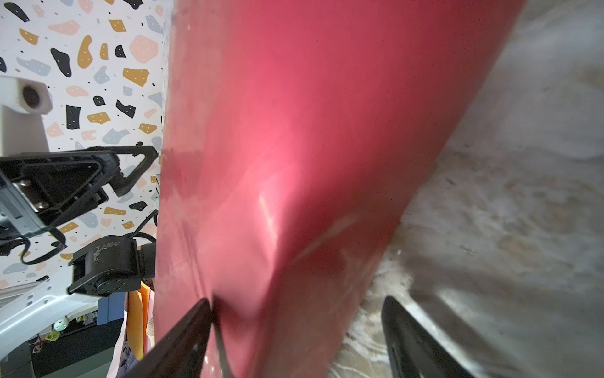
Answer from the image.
Input: For my depth test, please say which of the point at (507,65) and the point at (159,25) is the farther object. Answer in a sentence.
Output: Of the pair the point at (507,65) and the point at (159,25), the one farther out is the point at (159,25).
Input: What depth would a depth sensor at the camera report for the point at (98,16)? Give it in mm. Answer in a sentence.
Output: In this image, the depth of the point at (98,16) is roughly 464 mm.
Input: How much distance lies between the point at (159,25) and the point at (98,16), point to point? Give it in mm. Answer in a sentence.
Output: A straight line from the point at (159,25) to the point at (98,16) would be 114 mm long.
Input: What is the depth value of the point at (415,201)? Give it in mm. Answer in a sentence.
Output: Relative to the camera, the point at (415,201) sits at a depth of 98 mm.
Input: Depth to the point at (423,358), please. Give it in mm. Answer in a sentence.
Output: The range from the camera to the point at (423,358) is 64 mm.
Input: How far from the camera would you say the point at (143,318) is? Give it in mm. Answer in a sentence.
Output: Looking through the camera, the point at (143,318) is about 685 mm away.
Input: What's the as-the-crow-flies distance from the point at (415,201) to the point at (423,358)? Give it in mm. Answer in a sentence.
Output: The actual distance between the point at (415,201) and the point at (423,358) is close to 57 mm.
Input: If I'm looking through this camera, how far away is the point at (233,331)? Give it in mm. Answer in a sentence.
Output: The range from the camera to the point at (233,331) is 80 mm.
